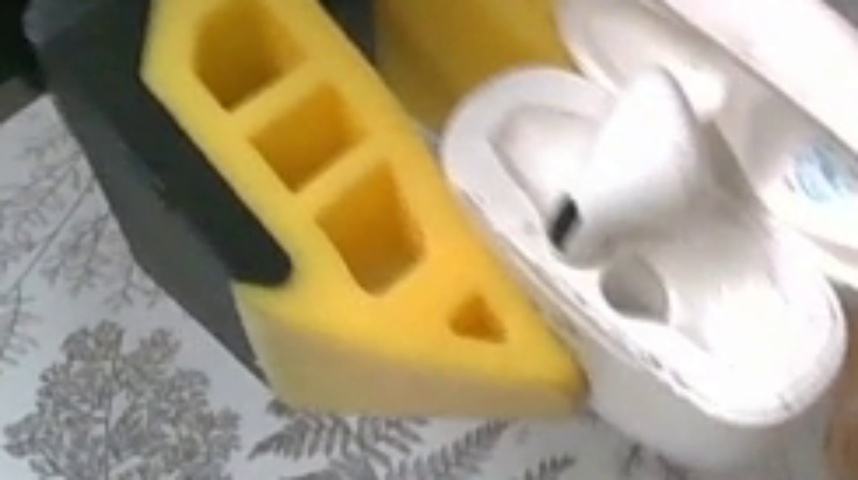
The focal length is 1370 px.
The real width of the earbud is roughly 0.4 in.
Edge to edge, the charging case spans 1.7 in.
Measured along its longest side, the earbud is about 0.7 in.
